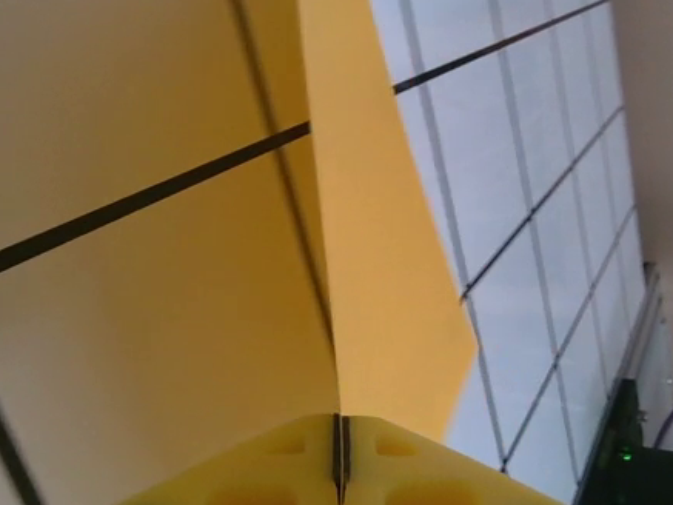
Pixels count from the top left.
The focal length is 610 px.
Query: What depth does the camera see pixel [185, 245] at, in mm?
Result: 154
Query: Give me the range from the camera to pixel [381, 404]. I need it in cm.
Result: 22.3
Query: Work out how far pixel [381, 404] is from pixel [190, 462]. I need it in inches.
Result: 3.4
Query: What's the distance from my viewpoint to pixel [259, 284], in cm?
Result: 17.5
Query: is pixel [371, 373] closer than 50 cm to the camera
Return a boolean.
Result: true
